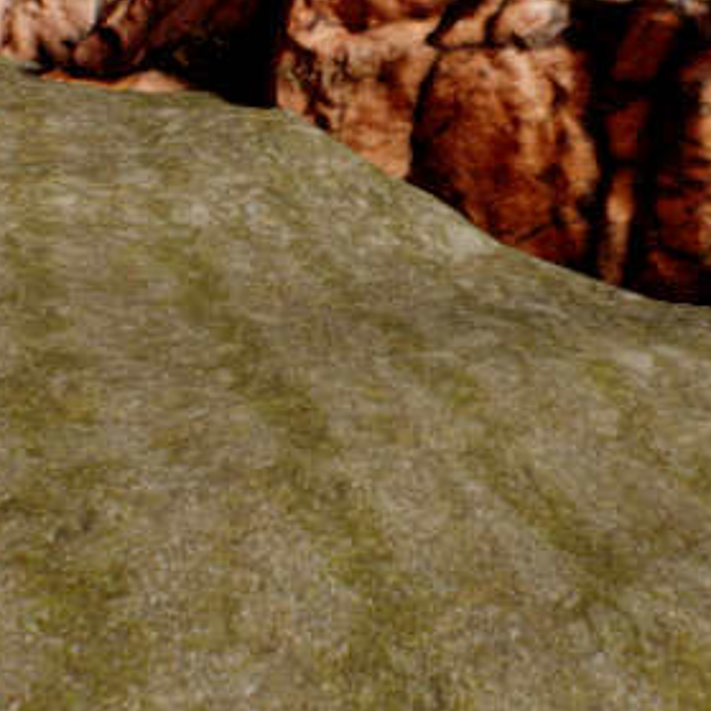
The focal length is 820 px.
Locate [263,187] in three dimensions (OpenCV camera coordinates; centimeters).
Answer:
(-251, -475, 2238)

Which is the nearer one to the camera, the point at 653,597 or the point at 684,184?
the point at 653,597

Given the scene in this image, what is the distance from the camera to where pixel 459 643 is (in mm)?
9651

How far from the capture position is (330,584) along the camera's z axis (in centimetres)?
992

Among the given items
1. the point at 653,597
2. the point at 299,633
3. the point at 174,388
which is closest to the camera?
the point at 299,633

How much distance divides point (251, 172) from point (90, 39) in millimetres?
19952

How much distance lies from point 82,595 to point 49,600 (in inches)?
12.1

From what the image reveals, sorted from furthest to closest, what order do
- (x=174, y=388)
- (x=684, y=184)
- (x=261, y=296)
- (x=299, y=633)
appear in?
(x=684, y=184) > (x=261, y=296) > (x=174, y=388) > (x=299, y=633)

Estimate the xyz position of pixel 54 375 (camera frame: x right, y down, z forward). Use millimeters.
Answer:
(-4459, 190, 12837)

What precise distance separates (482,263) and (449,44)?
7328 mm

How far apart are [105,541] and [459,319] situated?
9600mm

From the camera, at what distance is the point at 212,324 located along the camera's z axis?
15.4 meters

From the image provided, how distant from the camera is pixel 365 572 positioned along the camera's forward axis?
33.6 ft

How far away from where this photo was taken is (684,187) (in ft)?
69.7

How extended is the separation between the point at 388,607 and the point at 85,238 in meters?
11.8

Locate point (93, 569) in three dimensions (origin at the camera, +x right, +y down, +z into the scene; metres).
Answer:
(-2.72, 2.14, 9.38)

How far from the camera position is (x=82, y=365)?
13.3 metres

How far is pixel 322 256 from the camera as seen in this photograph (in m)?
20.1

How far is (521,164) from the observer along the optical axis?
2312 centimetres

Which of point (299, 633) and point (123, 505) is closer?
point (299, 633)

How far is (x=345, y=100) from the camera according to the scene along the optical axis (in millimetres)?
25284

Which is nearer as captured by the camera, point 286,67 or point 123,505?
point 123,505

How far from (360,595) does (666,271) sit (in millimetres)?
15436
